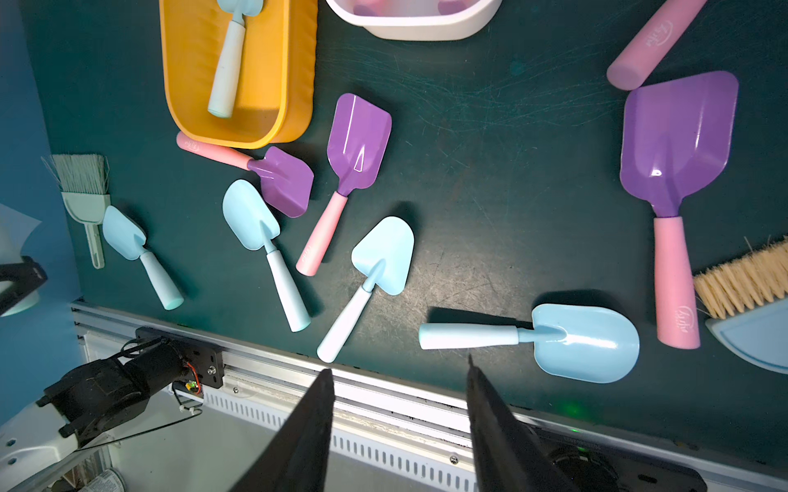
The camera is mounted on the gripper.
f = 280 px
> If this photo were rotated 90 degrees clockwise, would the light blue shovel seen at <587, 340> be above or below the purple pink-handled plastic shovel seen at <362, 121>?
Below.
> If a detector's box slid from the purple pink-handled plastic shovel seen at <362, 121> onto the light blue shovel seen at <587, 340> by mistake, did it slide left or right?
Right.
